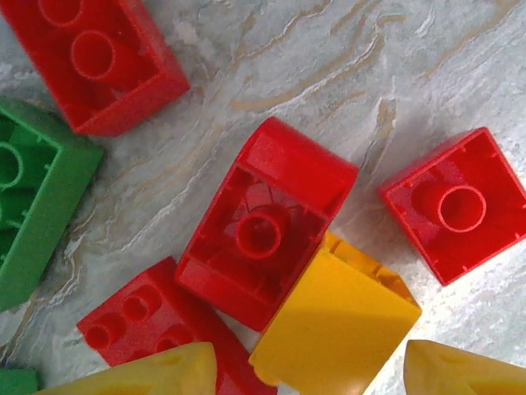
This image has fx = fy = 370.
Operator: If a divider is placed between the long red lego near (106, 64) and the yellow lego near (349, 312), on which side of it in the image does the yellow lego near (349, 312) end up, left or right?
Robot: Right
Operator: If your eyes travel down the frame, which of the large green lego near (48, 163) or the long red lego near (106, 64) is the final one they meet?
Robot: The large green lego
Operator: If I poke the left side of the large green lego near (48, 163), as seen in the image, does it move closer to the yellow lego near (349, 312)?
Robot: Yes
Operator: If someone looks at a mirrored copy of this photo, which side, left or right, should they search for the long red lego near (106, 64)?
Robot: Right
